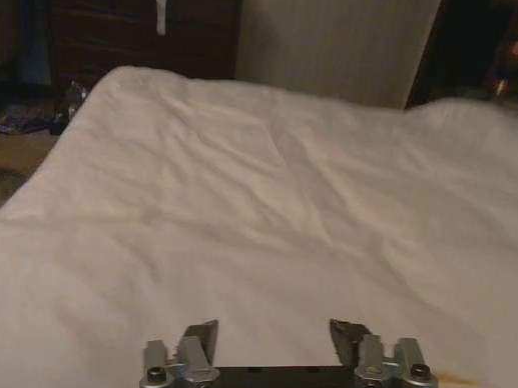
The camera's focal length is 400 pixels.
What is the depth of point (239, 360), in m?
0.34
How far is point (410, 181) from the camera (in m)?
0.79
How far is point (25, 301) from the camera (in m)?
0.36
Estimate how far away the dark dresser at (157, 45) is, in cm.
246.5
